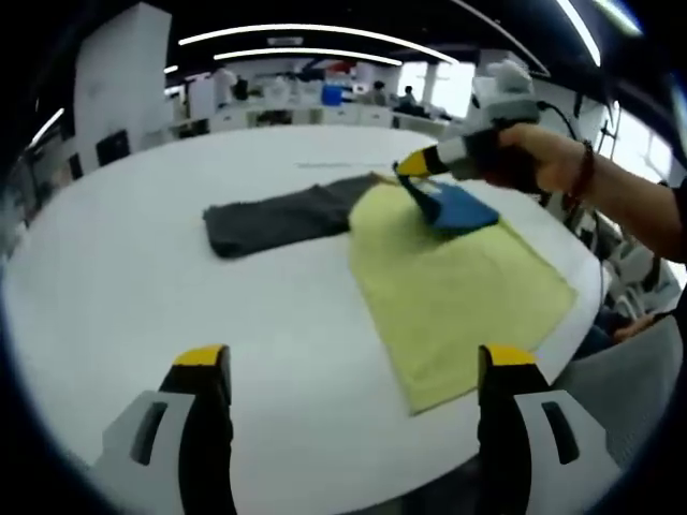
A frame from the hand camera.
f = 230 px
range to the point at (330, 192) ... 40 centimetres
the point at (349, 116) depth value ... 212 centimetres
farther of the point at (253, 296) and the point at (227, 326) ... the point at (253, 296)
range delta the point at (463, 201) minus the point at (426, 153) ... 22 centimetres
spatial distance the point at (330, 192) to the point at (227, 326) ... 29 centimetres
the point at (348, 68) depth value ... 447 centimetres
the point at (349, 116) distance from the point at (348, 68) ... 409 centimetres
